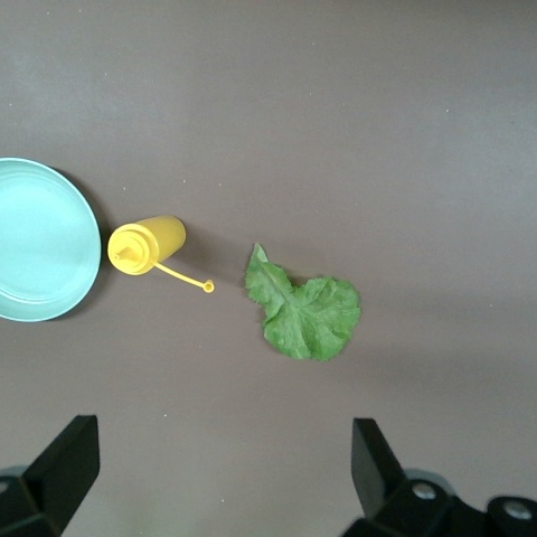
Q: the move, not forward, that aims the claw at the yellow squeeze bottle? (Unit: cm)
A: left 8.7 centimetres, up 5.5 centimetres
Q: Where does the green lettuce leaf sit laterally compared with the fingertips? (Unit: cm)
A: right 7.4 centimetres
Q: Along the approach axis only, how far from the fingertips to the green lettuce leaf? (Unit: cm)
A: 37.3 centimetres
